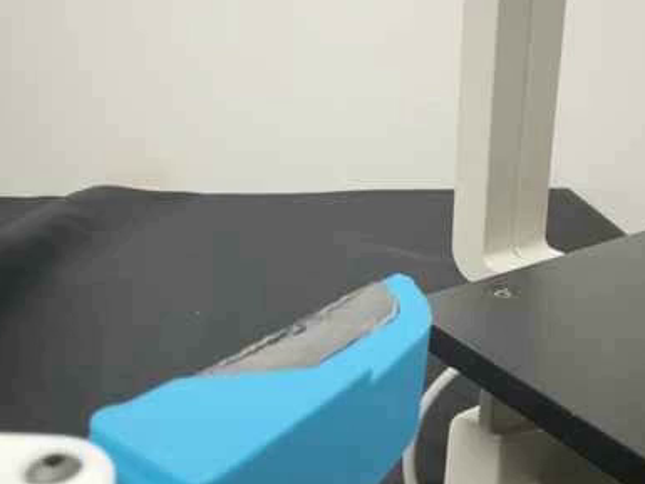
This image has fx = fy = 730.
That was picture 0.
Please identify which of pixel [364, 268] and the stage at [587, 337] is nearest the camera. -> the stage at [587, 337]
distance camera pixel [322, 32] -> 37 inches
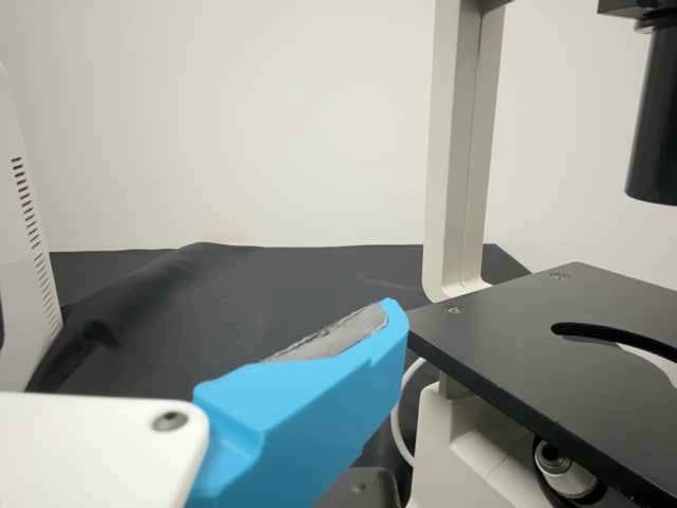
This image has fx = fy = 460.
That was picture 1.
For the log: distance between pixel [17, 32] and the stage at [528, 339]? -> 43 inches
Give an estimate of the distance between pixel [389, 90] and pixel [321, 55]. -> 6 inches
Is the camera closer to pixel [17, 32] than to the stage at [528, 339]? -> nope
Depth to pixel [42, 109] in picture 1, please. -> 37 inches
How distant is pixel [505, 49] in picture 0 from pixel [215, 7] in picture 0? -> 27 inches
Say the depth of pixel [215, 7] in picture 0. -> 36 inches
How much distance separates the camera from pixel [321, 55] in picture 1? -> 35 inches
